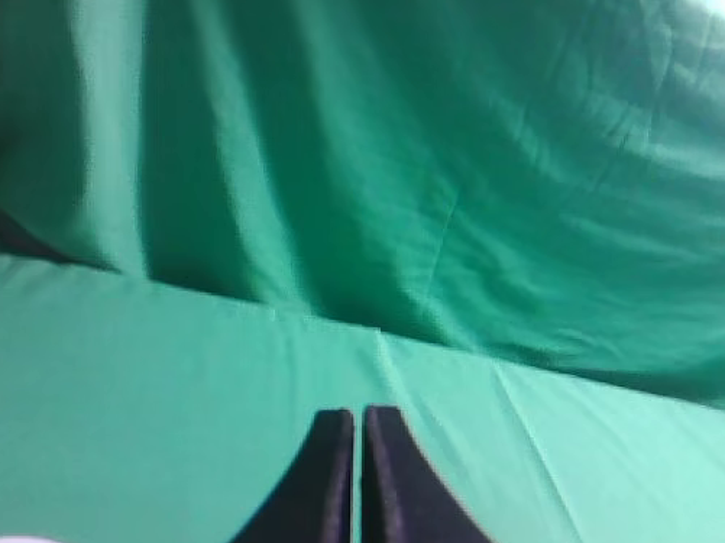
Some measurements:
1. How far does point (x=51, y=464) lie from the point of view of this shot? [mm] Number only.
446
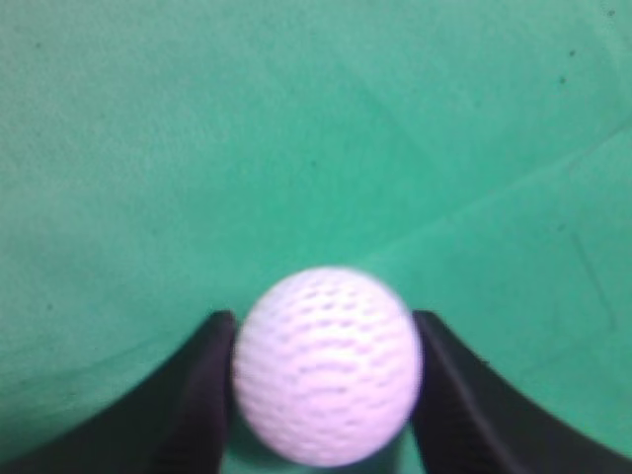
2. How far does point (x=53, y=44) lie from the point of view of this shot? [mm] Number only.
120
